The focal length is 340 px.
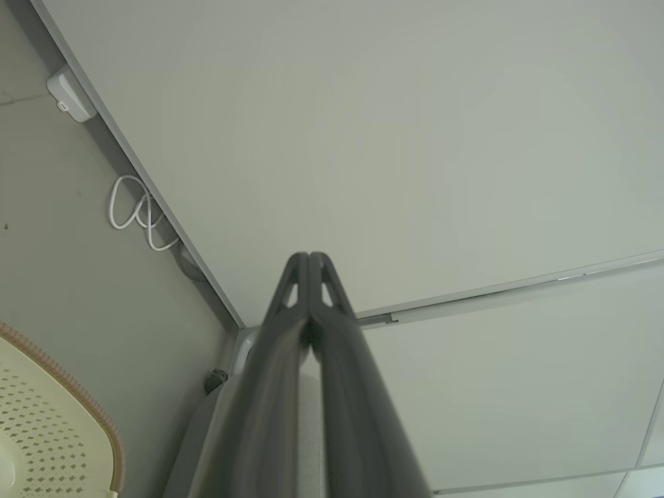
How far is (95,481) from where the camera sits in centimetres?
40.0

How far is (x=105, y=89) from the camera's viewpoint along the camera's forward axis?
0.620 meters

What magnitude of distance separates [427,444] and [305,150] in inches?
48.80

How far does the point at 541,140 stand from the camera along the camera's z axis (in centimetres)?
66.8

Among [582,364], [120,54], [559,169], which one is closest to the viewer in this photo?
[120,54]

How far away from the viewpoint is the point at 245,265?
34.10 inches

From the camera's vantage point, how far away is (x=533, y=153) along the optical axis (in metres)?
0.683

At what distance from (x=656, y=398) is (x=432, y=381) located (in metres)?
0.767

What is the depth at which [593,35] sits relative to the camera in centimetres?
56.0

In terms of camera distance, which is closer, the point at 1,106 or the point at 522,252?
the point at 1,106

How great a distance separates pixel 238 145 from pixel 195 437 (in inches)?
23.47

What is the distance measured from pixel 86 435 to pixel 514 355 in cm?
105.6

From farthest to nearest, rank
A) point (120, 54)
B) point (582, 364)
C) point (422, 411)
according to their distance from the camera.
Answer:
point (422, 411), point (582, 364), point (120, 54)

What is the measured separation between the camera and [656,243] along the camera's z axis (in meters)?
0.803

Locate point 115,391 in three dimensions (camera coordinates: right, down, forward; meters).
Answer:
(-0.399, 0.264, 0.604)

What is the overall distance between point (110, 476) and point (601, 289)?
42.54 inches

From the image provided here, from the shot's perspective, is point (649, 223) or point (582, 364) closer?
point (649, 223)

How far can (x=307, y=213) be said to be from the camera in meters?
0.774

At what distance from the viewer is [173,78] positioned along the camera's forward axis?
24.01 inches

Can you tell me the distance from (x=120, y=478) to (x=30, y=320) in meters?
0.279

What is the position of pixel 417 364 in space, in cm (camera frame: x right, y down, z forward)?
(26.7, 36.1, 106.9)

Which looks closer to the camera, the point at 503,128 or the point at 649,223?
the point at 503,128

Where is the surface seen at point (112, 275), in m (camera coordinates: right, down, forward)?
(-0.443, 0.055, 0.662)
